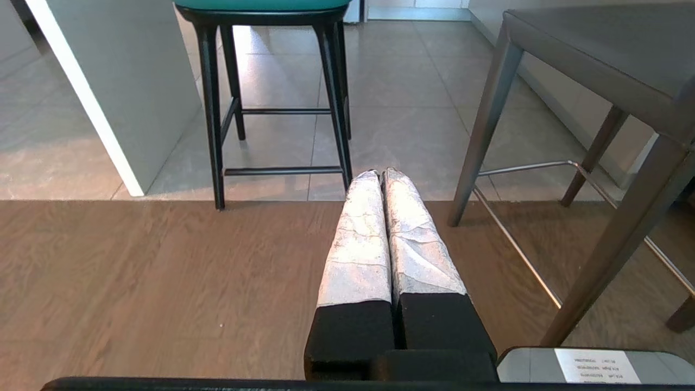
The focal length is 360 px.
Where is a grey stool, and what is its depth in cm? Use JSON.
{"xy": [619, 46], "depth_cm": 52.3}
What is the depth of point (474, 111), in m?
1.524
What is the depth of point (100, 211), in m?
1.061
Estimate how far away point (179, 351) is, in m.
0.768
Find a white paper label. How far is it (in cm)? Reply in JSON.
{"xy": [589, 365], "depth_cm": 51.3}
